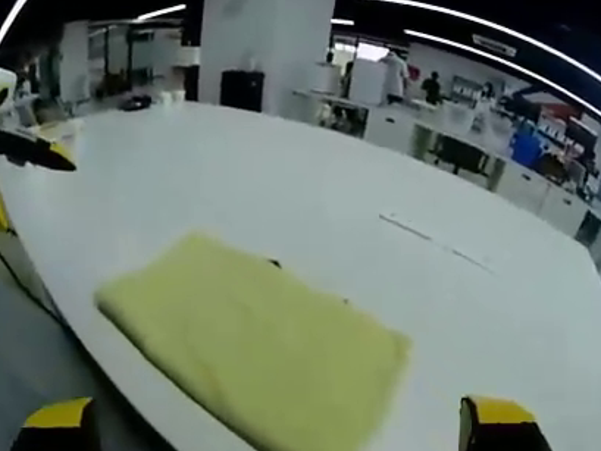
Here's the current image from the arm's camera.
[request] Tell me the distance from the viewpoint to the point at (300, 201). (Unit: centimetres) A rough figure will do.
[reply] The camera is 66 centimetres from the point at (300, 201).
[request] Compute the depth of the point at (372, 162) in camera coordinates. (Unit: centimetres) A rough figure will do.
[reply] Roughly 100 centimetres.
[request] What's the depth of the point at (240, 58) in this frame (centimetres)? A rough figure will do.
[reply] It's roughly 280 centimetres from the lens.
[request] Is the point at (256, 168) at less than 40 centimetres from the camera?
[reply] no
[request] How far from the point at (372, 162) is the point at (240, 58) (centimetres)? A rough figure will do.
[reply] Around 248 centimetres, point to point.
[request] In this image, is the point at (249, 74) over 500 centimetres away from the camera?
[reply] no
